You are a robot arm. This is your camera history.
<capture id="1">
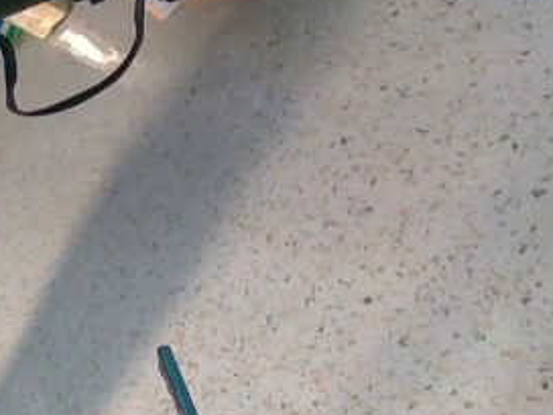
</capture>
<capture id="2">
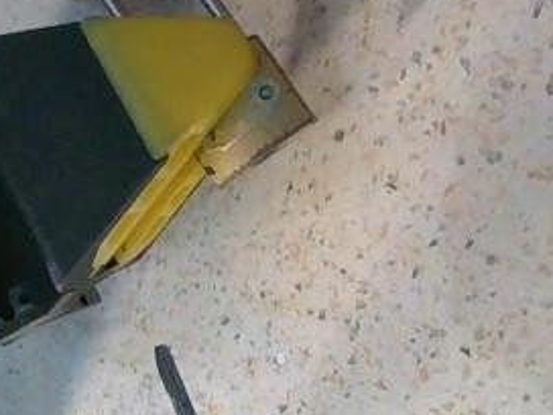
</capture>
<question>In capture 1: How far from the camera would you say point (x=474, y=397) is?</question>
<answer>The camera sees point (x=474, y=397) at a depth of 24.1 cm.</answer>
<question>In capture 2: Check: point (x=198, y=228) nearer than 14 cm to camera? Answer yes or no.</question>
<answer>No</answer>
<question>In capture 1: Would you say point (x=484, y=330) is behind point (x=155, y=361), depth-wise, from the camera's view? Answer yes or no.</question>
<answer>No</answer>
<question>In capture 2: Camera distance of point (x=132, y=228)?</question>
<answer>The picture puts point (x=132, y=228) at a depth of 20.1 cm.</answer>
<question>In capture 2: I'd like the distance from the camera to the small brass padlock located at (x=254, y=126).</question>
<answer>Relative to the camera, the small brass padlock located at (x=254, y=126) sits at a depth of 19.4 cm.</answer>
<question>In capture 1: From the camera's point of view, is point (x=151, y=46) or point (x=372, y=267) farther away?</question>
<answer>Of point (x=372, y=267) and point (x=151, y=46), the one with the larger depth is point (x=151, y=46).</answer>
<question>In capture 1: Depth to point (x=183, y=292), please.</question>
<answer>Point (x=183, y=292) sits 37.4 cm from the camera.</answer>
